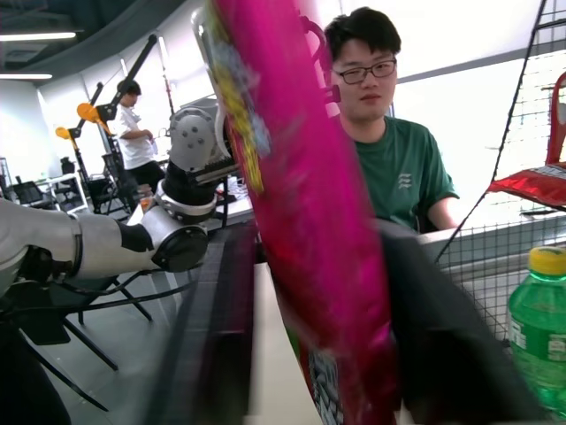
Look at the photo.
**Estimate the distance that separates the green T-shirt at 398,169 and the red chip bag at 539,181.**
Approx. 65.2 cm.

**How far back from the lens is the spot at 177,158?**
Approx. 34.3 cm.

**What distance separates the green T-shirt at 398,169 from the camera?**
Approx. 90.6 cm.

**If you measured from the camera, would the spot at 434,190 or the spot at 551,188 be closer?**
The spot at 551,188.

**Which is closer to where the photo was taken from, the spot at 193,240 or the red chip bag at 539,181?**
The red chip bag at 539,181.

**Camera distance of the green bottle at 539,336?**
Approx. 27.5 cm.

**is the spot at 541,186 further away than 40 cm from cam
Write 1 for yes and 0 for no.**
0

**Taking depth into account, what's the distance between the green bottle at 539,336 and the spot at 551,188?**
Approx. 12.0 cm.

